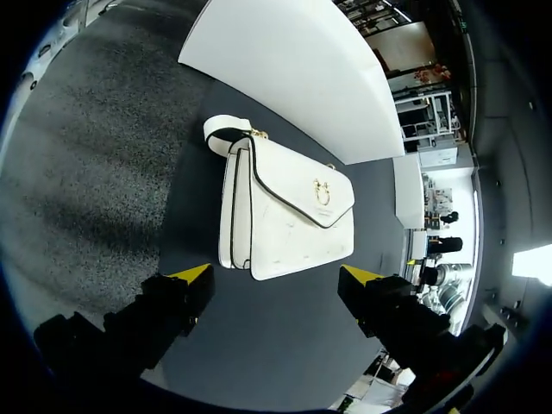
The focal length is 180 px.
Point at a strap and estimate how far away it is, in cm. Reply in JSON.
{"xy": [219, 122], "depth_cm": 15.1}
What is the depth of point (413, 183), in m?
0.714
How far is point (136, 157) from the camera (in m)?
0.139
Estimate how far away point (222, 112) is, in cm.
20.4
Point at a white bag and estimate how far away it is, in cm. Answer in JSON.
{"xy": [286, 216], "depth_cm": 17.4}
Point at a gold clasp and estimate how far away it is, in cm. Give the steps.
Pixel: (319, 185)
Edge pixels: (320, 183), (325, 205)
Apparent size = sqrt((325 - 320)^2 + (205 - 183)^2) = 23 px
True size: about 2.7 cm
Depth = focal length * true size / apparent size = 180 * 2.7 / 23 = 21.1 cm
